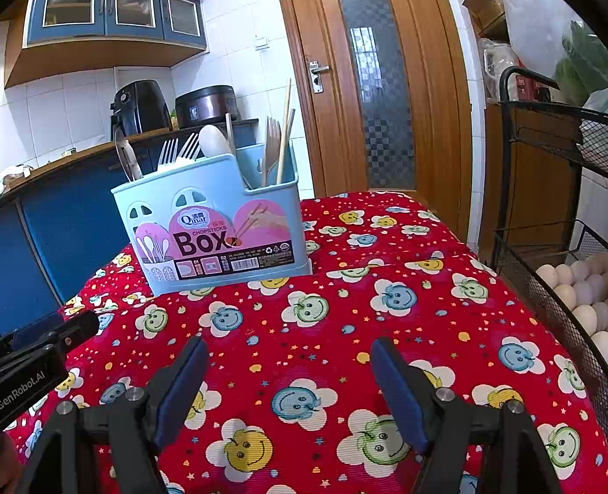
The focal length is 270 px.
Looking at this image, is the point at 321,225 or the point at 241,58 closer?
the point at 321,225

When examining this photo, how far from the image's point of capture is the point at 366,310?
208 mm

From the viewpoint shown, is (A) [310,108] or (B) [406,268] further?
(A) [310,108]

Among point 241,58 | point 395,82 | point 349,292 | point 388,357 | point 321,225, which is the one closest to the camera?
point 388,357

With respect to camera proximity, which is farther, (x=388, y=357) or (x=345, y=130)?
(x=345, y=130)

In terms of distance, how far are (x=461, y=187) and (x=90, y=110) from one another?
6.189 feet

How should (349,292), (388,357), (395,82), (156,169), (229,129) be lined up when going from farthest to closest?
(395,82), (156,169), (229,129), (349,292), (388,357)

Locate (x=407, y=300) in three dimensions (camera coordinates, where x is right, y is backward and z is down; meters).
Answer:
(0.086, -0.207, 0.042)

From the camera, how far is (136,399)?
0.201 feet

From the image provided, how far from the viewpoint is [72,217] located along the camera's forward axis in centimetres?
49.1

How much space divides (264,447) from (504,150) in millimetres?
462

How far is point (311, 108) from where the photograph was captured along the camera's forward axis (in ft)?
4.170

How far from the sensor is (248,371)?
6.65 inches

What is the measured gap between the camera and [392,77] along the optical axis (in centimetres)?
109.2

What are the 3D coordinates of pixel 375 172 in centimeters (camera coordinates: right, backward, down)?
(37.5, -135.0, -39.6)

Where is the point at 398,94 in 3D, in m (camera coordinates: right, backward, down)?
(0.475, -1.125, -0.764)

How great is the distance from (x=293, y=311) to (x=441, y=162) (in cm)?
131.0

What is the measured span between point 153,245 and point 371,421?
249 millimetres

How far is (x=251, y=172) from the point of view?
27.7 centimetres

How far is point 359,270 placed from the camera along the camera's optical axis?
0.802ft

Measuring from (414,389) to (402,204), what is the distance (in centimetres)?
38.8

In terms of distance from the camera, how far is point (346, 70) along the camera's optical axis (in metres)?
1.132

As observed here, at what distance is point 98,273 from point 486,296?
1.867ft
